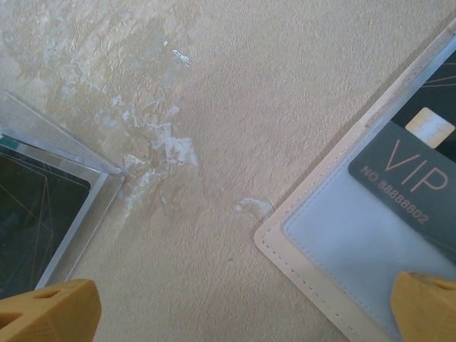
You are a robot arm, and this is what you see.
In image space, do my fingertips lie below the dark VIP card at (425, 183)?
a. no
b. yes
b
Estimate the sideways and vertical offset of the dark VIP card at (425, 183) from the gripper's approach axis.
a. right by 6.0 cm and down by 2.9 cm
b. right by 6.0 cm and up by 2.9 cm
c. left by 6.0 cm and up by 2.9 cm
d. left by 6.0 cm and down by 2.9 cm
b
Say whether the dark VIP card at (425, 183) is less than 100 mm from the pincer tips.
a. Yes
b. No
a
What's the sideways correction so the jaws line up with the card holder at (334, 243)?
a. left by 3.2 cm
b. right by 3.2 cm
b
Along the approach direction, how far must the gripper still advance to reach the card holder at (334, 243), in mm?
14 mm
